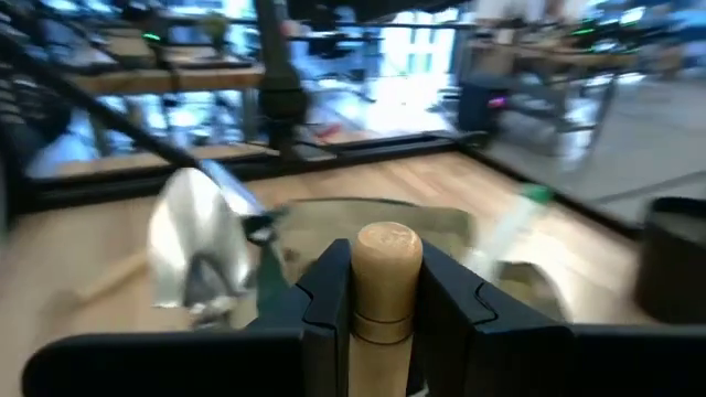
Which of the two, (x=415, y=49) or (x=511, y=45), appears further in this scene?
(x=415, y=49)

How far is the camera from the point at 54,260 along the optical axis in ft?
1.291

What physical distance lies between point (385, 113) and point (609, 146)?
222.8 cm

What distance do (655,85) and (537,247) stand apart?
5.002 meters

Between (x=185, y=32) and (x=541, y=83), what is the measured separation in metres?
2.966

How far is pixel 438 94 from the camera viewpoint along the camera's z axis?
445.5 cm

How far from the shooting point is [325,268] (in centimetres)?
8.4

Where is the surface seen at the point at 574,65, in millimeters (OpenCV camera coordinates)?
(1852, -1088, 2955)

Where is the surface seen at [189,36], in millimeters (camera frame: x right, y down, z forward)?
(-994, -981, 2192)

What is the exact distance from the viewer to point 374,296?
8.5 cm

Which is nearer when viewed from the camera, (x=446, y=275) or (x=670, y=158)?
(x=446, y=275)

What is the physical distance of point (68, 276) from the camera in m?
0.373

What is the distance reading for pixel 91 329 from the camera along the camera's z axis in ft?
1.030

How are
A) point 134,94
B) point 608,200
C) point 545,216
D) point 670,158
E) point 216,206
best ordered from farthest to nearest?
point 670,158 > point 608,200 > point 134,94 > point 545,216 > point 216,206

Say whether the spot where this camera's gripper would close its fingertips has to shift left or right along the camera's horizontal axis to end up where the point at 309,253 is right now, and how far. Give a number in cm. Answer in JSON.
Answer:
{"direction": "left", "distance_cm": 3.2}

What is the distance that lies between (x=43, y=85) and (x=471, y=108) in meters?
3.499

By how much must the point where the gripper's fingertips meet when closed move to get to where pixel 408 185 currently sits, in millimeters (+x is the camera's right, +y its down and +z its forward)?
(85, -37, 489)

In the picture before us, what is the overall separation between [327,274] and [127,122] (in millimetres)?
507

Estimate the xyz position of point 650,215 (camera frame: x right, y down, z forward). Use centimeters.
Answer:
(29.8, 1.9, 35.4)

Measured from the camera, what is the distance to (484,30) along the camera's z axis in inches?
145.46

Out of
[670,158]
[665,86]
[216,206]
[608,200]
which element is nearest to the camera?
[216,206]

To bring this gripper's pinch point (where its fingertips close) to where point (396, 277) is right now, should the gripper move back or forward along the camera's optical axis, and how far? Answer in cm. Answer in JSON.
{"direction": "back", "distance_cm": 2.6}

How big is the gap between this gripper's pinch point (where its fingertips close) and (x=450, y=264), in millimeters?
26

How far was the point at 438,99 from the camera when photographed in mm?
4366

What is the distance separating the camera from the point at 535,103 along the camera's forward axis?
3.352 metres

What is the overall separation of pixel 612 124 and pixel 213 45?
422.6 cm

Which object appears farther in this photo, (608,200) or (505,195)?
(608,200)
